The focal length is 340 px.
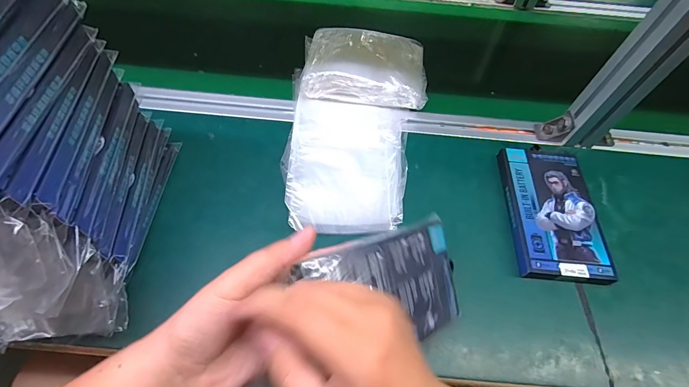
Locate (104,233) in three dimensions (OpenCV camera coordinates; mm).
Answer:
(-209, 35, 293)

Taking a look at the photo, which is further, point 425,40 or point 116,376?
point 425,40

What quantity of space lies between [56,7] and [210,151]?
20.1 centimetres

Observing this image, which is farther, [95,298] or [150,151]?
[150,151]

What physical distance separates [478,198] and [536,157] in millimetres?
97

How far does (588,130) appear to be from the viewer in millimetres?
435

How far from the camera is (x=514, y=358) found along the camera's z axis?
0.322m

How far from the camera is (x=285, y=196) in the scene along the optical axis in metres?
0.383

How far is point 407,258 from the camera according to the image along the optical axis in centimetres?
28.8

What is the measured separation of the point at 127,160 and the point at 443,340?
36.0 centimetres

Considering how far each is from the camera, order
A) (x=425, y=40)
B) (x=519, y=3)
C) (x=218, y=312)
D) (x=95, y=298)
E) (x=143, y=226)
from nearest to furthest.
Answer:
(x=218, y=312) → (x=95, y=298) → (x=143, y=226) → (x=519, y=3) → (x=425, y=40)

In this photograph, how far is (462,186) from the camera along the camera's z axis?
41.5cm

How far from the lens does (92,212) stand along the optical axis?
0.926ft

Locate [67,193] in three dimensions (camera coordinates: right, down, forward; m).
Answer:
(-0.212, 0.000, 0.257)

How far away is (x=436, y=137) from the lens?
45.4 cm

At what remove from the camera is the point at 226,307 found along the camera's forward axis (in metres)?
0.193

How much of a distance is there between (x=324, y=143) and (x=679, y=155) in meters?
0.496

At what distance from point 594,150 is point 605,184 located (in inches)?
2.10

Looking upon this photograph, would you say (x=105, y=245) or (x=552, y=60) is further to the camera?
(x=552, y=60)

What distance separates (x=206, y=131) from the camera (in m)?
0.446

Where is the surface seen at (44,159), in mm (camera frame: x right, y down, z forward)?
(-218, -25, 244)

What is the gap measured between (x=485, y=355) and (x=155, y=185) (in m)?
0.390

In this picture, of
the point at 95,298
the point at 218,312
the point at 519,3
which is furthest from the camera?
the point at 519,3
